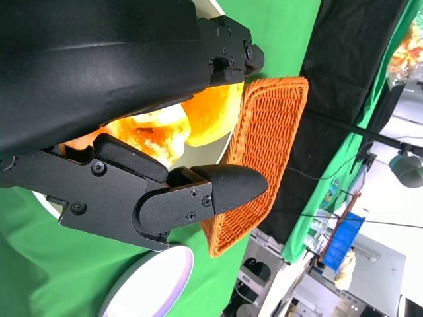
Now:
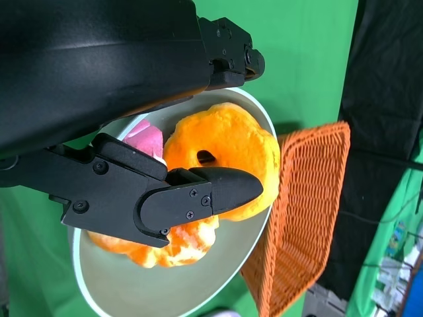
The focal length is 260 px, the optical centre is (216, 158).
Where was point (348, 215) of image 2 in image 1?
[295, 171]
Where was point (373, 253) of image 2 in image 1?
[311, 205]
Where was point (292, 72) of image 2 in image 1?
[262, 21]
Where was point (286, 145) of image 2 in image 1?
[250, 91]
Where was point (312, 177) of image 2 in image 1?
[268, 129]
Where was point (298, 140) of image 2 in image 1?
[261, 87]
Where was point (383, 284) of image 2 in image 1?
[315, 231]
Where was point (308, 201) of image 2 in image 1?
[262, 152]
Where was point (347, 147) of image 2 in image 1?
[303, 103]
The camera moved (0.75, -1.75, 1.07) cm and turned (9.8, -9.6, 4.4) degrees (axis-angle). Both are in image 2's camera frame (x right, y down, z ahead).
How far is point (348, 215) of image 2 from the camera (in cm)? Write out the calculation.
Same point in image 1: (295, 171)
Lens distortion: small
Corrected for the turn = (295, 171) rotated by (-9.8, 9.6, -4.4) degrees = (351, 210)
Shift in y = 210 - 215 = -5 px, too small to triangulate
Estimated depth ≈ 96.3 cm
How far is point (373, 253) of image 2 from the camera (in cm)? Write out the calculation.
Same point in image 1: (311, 205)
Lens distortion: small
Corrected for the turn = (311, 205) rotated by (-9.8, 9.6, -4.4) degrees = (376, 249)
Shift in y = 249 - 253 = -4 px, too small to triangulate
Estimated depth ≈ 92.5 cm
